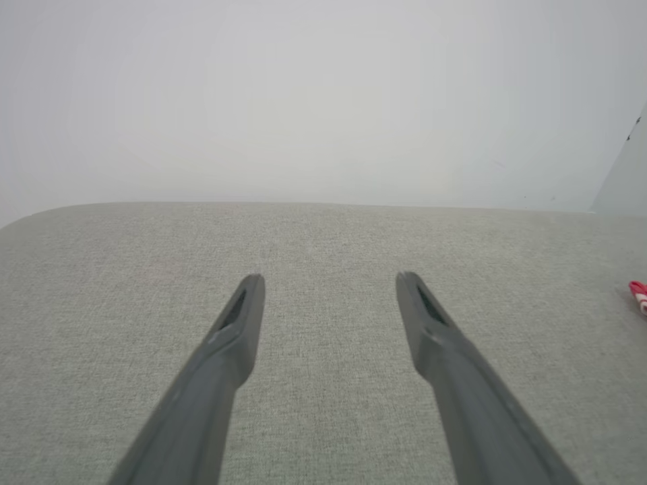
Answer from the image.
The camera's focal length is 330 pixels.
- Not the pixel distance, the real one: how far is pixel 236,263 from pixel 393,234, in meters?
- My estimate is 0.171 m.
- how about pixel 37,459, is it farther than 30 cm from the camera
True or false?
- false
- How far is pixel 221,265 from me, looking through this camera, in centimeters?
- It's 31.1 cm away.
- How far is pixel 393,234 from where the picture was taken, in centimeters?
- I'd say 36.8 cm.
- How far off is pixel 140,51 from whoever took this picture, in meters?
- 0.474 m.
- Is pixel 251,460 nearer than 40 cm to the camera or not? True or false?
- true
